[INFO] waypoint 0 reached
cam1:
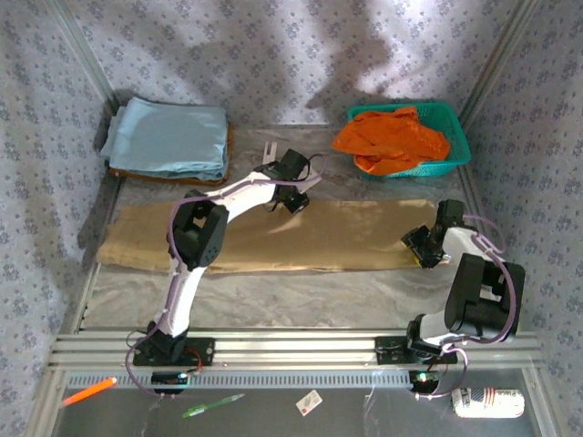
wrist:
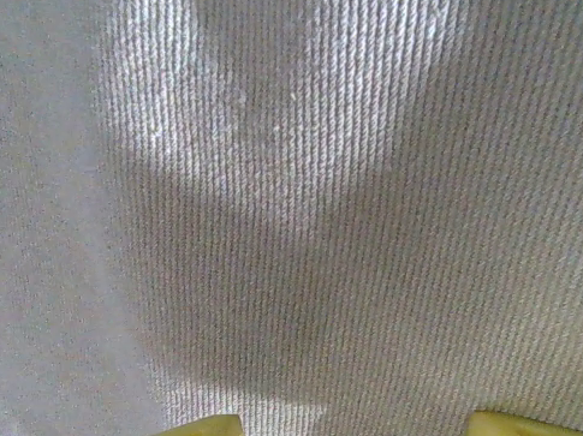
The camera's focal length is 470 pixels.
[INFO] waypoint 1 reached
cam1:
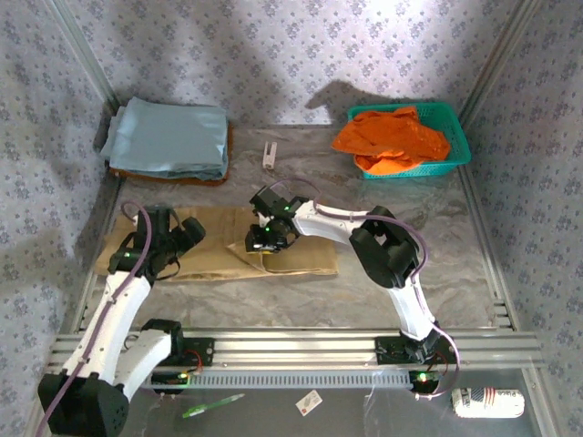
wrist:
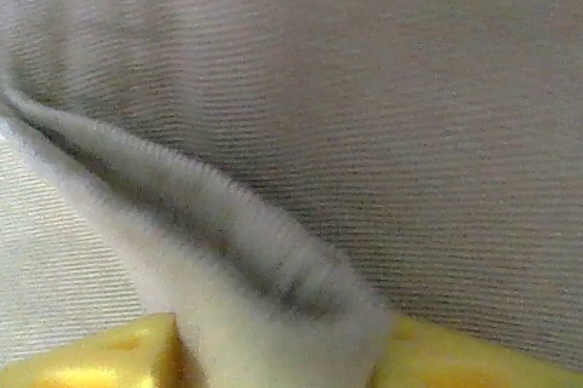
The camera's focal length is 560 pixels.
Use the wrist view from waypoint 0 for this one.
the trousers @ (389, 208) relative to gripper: right 1 centimetre, up 4 centimetres and forward 1 centimetre
